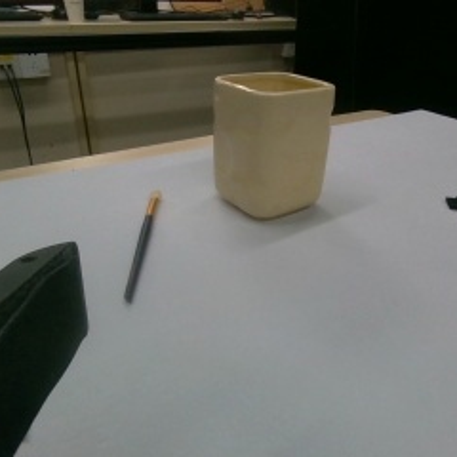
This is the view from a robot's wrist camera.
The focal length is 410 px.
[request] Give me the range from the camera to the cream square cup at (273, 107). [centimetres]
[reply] 30.8
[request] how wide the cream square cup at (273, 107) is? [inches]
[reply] 3.9
